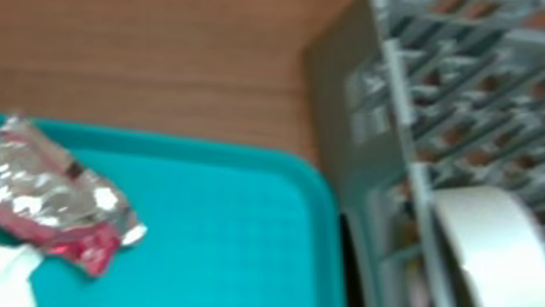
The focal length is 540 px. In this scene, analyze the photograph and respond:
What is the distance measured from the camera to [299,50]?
0.515m

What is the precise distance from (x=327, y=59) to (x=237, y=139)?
0.100 m

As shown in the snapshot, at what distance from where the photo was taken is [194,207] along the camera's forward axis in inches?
15.97

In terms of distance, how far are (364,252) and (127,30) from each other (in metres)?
0.262

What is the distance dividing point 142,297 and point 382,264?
6.62 inches

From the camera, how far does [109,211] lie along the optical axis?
34.1 centimetres

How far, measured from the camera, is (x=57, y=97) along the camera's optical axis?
0.404 metres

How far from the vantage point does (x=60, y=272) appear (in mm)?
348

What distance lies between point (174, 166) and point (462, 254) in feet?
0.689

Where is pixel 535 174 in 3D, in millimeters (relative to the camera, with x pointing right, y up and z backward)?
(235, -20, -527)

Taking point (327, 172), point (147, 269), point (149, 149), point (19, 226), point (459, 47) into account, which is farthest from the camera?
point (459, 47)

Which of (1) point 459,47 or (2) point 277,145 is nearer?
(2) point 277,145

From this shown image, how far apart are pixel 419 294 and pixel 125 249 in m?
0.198

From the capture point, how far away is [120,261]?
367 mm

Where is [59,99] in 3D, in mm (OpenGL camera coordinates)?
(-164, 42, -403)

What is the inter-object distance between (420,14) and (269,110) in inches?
5.75

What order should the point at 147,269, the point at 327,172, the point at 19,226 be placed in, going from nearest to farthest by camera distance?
1. the point at 19,226
2. the point at 147,269
3. the point at 327,172

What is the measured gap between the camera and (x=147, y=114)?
428 mm

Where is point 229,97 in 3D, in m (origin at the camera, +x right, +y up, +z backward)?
(-0.038, 0.047, -0.464)

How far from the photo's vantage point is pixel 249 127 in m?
0.459

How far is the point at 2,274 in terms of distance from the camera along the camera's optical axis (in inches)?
12.25

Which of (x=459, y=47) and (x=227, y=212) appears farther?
(x=459, y=47)

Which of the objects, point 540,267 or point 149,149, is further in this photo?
point 149,149
